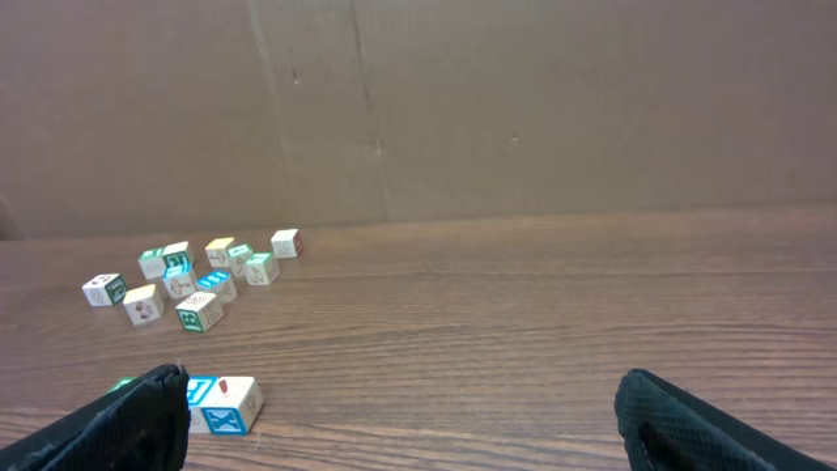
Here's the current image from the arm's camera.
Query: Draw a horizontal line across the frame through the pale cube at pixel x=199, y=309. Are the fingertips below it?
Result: Yes.
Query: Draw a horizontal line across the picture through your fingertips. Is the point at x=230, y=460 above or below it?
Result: In the picture, the point at x=230, y=460 is below the fingertips.
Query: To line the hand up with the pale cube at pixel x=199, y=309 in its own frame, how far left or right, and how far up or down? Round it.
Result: Go 23 centimetres left and 18 centimetres down.
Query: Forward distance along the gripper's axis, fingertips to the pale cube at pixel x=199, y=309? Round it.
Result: About 29 centimetres, forward only.
